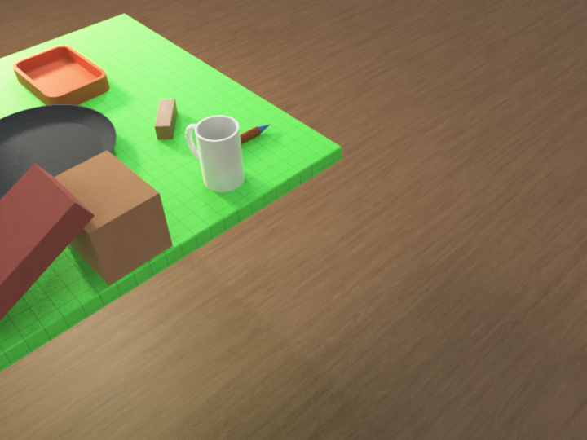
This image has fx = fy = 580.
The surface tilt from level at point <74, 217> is 90 deg.
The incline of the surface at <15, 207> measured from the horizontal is 26 deg.
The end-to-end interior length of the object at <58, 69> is 16.7 cm.
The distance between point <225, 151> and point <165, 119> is 20.4 cm.
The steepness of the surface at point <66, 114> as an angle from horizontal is 32 deg.
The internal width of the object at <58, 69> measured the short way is 10.8 cm.
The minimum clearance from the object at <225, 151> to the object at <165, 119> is 8.1 cm.
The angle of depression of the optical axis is 45 deg.
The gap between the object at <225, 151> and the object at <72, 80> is 29.5 cm.
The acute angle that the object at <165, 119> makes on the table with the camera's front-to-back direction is 2 deg.
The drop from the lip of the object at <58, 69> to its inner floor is 2.5 cm.
